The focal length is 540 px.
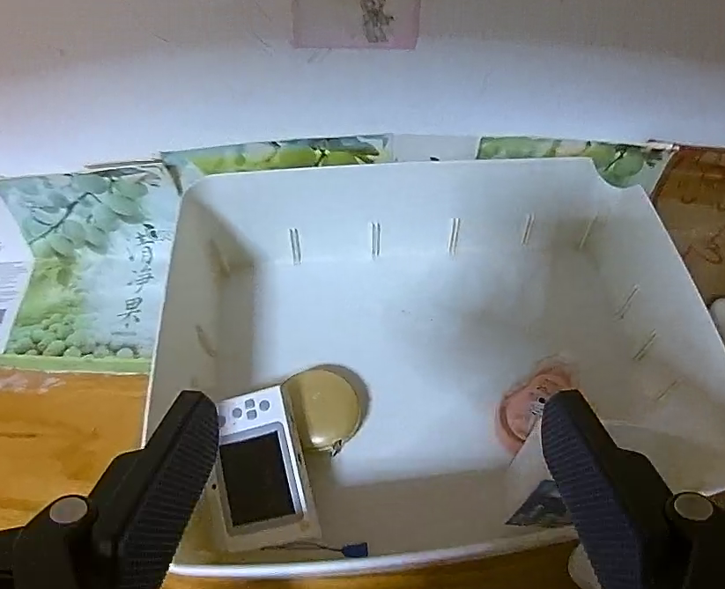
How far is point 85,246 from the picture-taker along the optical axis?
1.323ft

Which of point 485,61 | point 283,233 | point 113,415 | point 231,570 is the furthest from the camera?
point 283,233

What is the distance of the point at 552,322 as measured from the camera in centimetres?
37.4

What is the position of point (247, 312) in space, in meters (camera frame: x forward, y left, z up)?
(0.378, 0.081, -0.013)

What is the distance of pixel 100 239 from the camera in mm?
399

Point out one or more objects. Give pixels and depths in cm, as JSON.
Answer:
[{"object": "green printed carton", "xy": [48, 268], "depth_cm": 40.7}, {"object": "round yellow case", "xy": [325, 397], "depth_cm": 32.3}, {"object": "pink tag", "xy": [526, 404], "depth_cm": 31.8}, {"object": "white bin", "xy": [709, 364], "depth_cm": 26.8}]

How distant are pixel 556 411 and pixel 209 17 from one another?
0.890 feet

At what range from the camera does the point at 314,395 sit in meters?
0.324

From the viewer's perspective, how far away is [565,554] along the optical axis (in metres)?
0.277

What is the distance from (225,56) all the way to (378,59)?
0.297 ft

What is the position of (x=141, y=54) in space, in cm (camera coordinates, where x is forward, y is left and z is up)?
(27.9, 13.3, 14.0)

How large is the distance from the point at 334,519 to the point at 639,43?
0.346 m

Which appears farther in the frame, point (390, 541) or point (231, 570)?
point (390, 541)

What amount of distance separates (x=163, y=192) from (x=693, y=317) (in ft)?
1.184

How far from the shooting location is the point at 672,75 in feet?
0.987

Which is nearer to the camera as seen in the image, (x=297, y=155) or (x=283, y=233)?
(x=297, y=155)

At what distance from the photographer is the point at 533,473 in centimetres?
24.1

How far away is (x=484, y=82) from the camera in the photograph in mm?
310
